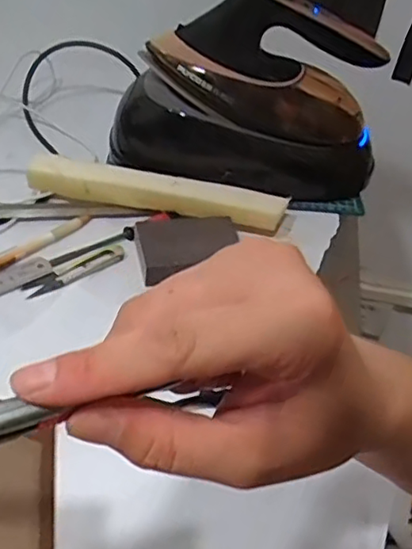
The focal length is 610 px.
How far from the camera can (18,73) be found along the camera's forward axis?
2.739ft

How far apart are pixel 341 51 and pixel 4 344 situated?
0.49 metres

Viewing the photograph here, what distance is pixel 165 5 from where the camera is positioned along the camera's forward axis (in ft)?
3.61

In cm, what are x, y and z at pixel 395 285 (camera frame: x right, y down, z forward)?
(35.5, 2.1, 114.0)

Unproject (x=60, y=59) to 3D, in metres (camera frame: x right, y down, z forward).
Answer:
(-0.205, -0.304, 0.860)

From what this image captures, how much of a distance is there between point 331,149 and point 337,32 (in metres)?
0.13

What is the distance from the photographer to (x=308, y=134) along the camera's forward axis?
70.8 centimetres

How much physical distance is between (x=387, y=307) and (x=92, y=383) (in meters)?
1.07

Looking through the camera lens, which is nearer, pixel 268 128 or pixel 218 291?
pixel 218 291

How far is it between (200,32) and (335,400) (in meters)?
0.63

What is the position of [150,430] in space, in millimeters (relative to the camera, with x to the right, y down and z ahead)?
(-17, 47, 184)

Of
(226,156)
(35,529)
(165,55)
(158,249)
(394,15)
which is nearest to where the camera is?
(35,529)

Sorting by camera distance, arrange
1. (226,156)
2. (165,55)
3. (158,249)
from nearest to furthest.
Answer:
(158,249) < (165,55) < (226,156)

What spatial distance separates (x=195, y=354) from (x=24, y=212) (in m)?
0.52

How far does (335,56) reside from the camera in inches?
27.55

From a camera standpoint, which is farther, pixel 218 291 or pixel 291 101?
pixel 291 101

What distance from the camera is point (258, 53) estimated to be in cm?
71.2

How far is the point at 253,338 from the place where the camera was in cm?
17.8

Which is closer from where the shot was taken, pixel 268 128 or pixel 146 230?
pixel 146 230

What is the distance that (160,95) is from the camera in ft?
2.27

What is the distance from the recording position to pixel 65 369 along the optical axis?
17.5cm

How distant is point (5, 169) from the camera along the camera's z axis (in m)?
0.71

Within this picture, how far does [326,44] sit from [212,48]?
5.55 inches
